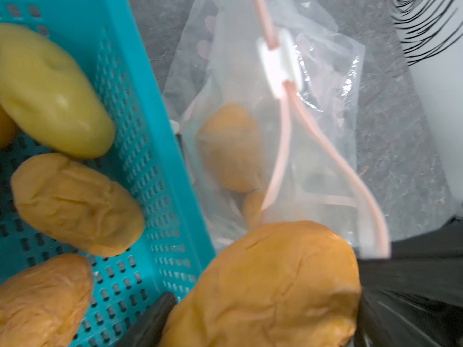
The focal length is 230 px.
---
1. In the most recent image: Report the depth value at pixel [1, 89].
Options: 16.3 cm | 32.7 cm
16.3 cm
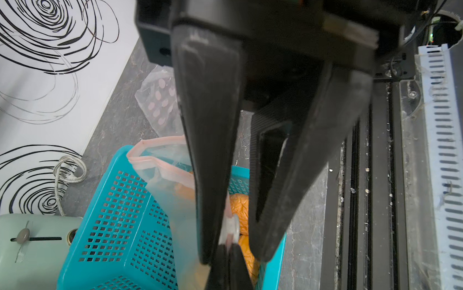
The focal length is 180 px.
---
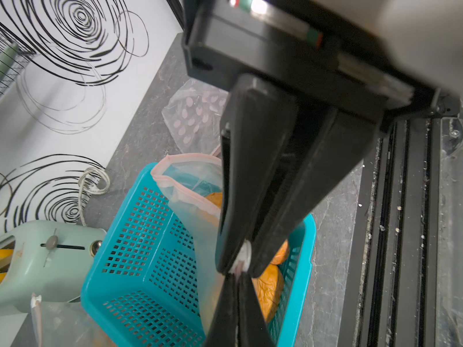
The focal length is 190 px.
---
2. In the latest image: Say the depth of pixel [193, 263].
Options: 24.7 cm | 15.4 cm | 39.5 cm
39.5 cm
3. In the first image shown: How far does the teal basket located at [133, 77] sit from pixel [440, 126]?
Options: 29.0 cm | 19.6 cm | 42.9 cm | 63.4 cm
63.4 cm
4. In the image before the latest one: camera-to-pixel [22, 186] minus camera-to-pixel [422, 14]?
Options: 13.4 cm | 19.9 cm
13.4 cm
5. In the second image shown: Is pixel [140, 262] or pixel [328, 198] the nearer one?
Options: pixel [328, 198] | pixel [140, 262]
pixel [328, 198]
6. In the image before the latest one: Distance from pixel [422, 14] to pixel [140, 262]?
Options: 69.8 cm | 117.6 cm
69.8 cm
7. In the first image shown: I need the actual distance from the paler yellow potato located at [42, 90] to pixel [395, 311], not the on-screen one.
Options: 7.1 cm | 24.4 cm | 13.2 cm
24.4 cm
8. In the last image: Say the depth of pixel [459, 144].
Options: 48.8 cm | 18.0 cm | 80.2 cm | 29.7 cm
29.7 cm
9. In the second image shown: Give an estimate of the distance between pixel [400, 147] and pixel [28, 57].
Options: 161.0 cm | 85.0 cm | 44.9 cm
85.0 cm
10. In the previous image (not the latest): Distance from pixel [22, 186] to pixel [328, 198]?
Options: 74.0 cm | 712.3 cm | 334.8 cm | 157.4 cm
74.0 cm
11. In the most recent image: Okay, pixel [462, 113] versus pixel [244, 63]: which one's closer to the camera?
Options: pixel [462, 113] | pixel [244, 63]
pixel [244, 63]
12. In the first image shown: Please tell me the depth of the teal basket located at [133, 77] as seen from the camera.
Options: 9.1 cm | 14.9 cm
14.9 cm
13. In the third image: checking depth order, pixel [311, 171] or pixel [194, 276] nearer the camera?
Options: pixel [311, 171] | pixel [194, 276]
pixel [311, 171]
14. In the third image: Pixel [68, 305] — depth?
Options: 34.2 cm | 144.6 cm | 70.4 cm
34.2 cm
